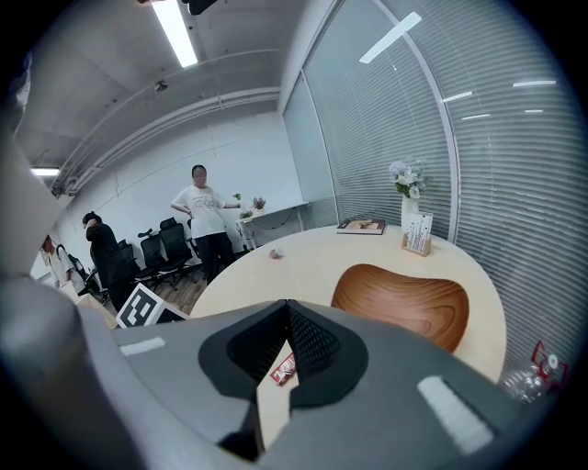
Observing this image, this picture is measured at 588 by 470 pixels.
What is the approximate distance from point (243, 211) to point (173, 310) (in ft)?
7.854

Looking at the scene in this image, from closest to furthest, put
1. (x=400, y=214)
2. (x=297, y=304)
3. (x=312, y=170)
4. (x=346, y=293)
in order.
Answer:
(x=297, y=304) → (x=346, y=293) → (x=400, y=214) → (x=312, y=170)

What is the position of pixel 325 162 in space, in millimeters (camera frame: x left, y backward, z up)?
(-360, -1357, 744)

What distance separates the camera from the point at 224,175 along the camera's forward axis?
220.3 cm

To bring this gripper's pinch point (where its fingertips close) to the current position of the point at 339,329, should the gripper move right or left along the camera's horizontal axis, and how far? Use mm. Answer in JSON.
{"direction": "right", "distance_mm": 32}

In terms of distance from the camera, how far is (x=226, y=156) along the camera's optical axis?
2.139 metres

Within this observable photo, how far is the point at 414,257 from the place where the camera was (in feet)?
1.240

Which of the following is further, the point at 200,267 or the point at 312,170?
the point at 200,267

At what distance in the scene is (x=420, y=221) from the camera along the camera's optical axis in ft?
1.241

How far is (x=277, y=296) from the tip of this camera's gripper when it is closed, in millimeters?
316

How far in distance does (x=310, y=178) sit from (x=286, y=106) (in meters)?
1.274

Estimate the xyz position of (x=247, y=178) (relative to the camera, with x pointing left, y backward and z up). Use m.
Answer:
(0.765, -2.266, 0.934)

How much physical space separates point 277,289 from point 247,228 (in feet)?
6.409

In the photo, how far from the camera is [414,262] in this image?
35.5cm

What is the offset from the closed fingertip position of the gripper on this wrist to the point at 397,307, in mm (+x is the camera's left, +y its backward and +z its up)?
(-227, -120, -105)

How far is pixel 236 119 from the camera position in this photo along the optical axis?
2.015 m

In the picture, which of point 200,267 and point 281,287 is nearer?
point 281,287

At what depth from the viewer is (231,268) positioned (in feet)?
2.063

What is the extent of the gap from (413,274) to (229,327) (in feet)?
1.534

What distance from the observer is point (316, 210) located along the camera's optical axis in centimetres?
198.0

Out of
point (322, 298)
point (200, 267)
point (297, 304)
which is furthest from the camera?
point (200, 267)

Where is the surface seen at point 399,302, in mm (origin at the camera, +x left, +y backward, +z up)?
(-226, -231, -148)

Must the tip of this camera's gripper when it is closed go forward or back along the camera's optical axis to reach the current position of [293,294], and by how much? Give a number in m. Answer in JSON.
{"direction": "forward", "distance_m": 0.279}

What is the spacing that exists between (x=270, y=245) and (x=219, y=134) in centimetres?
249.0

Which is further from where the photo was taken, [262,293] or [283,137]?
[283,137]

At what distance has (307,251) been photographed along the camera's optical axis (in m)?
0.637

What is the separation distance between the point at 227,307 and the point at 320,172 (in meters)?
1.584
